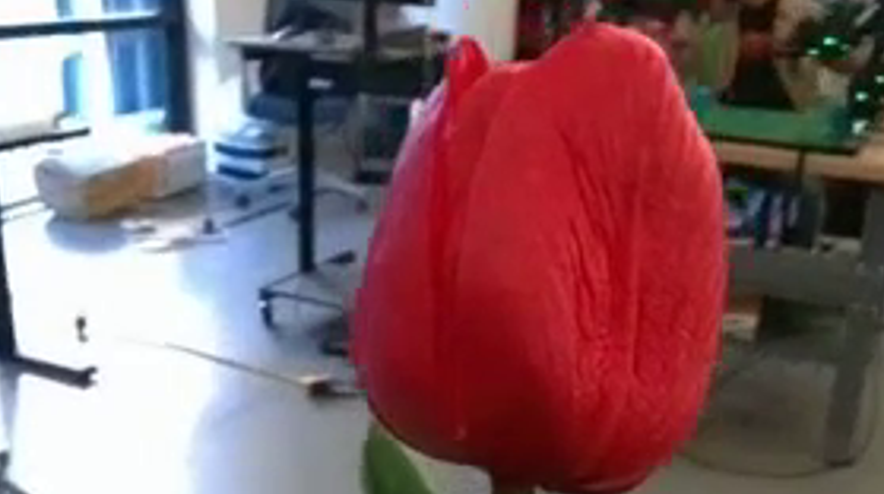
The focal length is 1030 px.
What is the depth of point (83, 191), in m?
4.978
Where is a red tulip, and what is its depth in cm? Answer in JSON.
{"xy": [537, 251], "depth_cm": 9.6}
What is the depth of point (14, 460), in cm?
285.1
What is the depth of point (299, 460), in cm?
291.1
